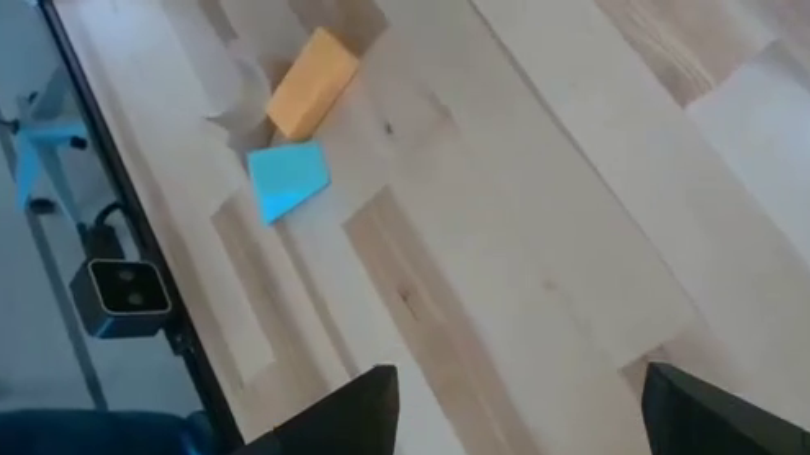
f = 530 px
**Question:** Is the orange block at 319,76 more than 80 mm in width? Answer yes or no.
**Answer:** No.

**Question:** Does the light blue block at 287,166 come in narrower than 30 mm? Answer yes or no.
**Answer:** No.

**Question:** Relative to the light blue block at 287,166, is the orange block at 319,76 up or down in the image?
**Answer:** up

